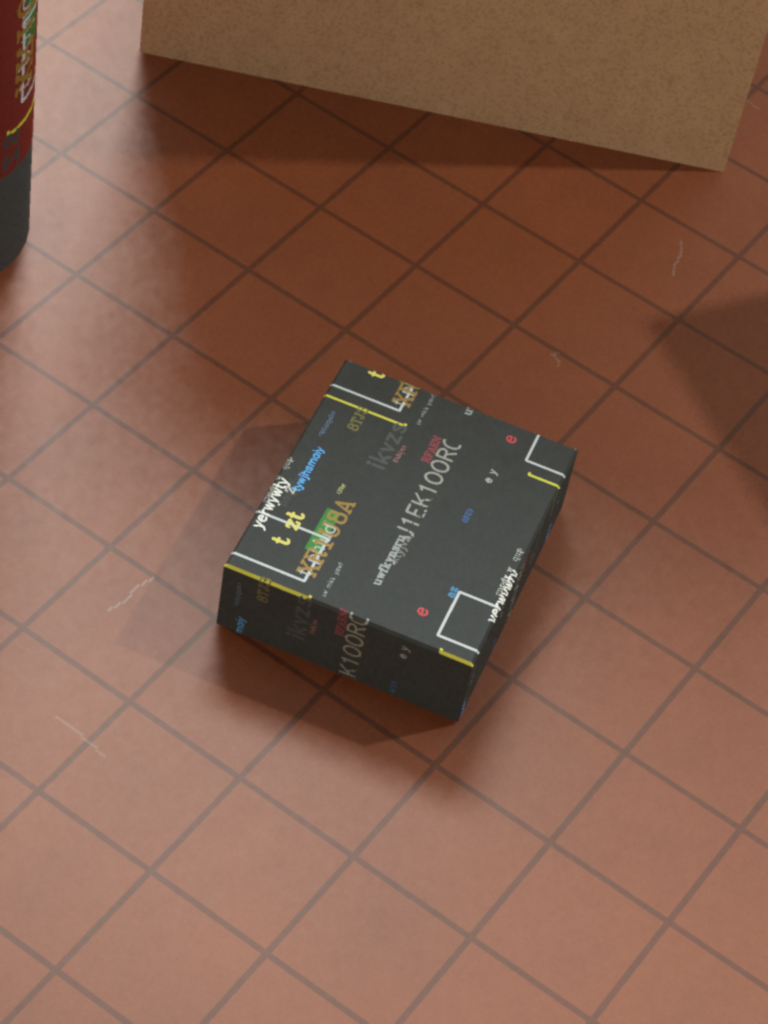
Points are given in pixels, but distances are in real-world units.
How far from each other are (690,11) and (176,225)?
0.18 meters

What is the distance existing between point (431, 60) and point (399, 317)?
9.9 centimetres

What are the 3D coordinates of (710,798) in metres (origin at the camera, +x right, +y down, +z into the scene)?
(0.090, 0.079, 0.735)

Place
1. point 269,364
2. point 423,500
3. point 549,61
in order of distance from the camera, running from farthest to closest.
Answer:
point 549,61, point 269,364, point 423,500

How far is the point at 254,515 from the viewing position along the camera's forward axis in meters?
0.74

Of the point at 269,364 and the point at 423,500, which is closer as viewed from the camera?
the point at 423,500

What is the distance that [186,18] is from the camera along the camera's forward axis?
0.88 metres

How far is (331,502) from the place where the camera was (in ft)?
2.45

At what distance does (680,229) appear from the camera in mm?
877

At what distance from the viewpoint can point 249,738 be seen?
28.64 inches

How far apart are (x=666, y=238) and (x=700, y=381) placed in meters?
0.06

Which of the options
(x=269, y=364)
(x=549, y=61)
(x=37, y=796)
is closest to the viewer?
(x=37, y=796)

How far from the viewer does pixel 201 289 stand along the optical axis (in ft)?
2.73

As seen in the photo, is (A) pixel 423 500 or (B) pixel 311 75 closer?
(A) pixel 423 500

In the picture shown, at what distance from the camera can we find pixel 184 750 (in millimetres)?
722

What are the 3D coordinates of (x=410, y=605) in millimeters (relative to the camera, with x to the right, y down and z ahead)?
(7, 25, 729)

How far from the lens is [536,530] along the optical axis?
751mm

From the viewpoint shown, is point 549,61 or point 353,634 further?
point 549,61

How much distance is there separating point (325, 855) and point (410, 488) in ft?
0.36

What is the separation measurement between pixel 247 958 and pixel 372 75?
13.06 inches

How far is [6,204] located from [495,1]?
0.17m

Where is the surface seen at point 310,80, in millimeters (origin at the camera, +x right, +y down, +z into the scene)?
(-25, -144, 895)

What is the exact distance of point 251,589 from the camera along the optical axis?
732 millimetres
